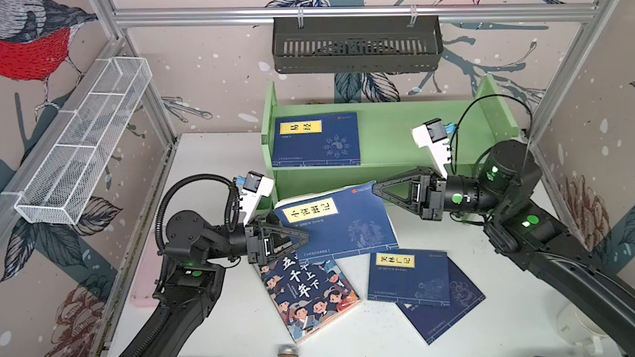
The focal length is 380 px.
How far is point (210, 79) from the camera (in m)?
1.109
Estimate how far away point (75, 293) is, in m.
0.829
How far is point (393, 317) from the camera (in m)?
0.861
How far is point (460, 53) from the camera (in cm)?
105.4
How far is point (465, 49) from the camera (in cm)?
104.4
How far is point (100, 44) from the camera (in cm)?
94.0
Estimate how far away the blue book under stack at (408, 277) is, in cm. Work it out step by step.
Actual size ≈ 18.9 cm
Edge pixels: (367, 277), (448, 277)
Size in pixels = 448 - 367 = 81 px
Distance from the camera = focal length * actual size / size in pixels = 380 * 18.9 / 81 = 88.7 cm
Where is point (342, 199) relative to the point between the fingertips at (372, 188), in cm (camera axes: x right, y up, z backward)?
-4.7, -1.8, -2.0
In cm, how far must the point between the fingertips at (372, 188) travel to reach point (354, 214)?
5.5
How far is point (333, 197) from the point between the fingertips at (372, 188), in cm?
6.7
